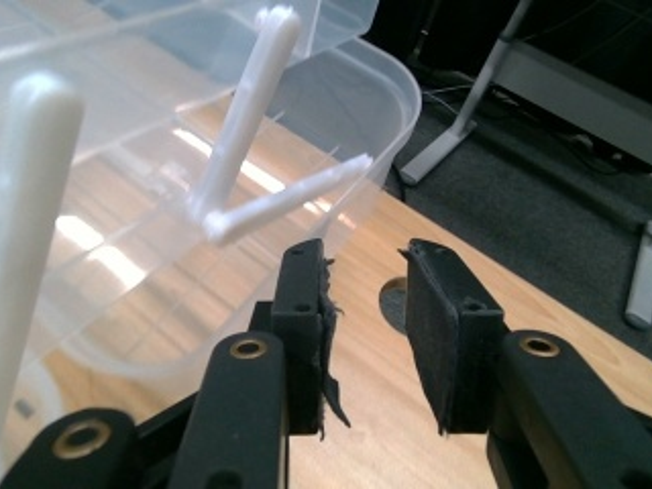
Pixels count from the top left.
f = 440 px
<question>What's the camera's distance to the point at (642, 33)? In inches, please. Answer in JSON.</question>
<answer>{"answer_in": 54.1}</answer>
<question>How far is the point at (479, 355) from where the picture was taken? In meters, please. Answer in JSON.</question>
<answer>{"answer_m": 0.073}</answer>
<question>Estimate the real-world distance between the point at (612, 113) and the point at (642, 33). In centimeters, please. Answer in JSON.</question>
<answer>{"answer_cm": 32.2}</answer>
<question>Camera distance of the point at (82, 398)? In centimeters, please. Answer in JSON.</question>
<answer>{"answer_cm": 22.4}</answer>
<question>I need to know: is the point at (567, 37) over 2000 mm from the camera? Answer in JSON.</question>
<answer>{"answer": false}</answer>
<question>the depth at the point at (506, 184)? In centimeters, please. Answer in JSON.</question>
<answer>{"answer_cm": 152.5}</answer>
